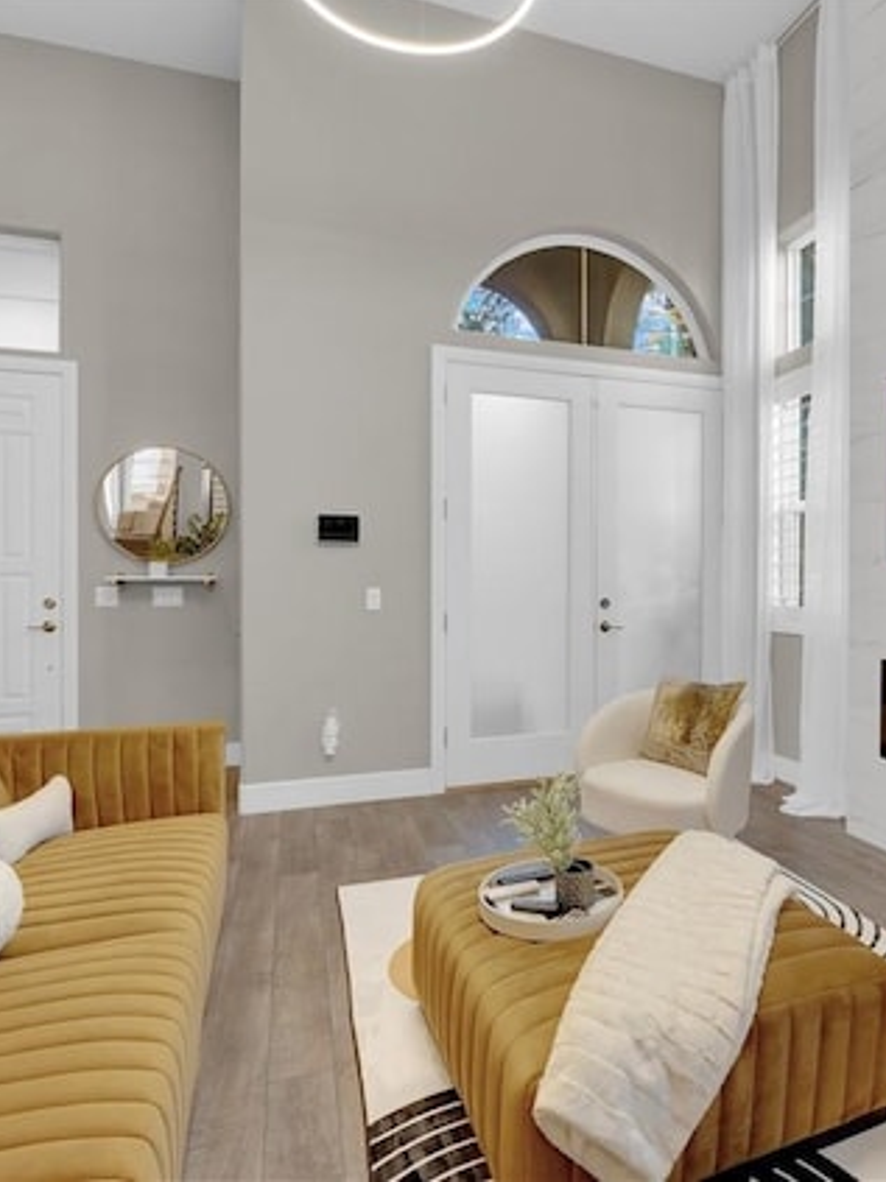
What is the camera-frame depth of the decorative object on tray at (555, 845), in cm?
204.3
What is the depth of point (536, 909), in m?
1.99
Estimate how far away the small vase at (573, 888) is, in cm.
200.8
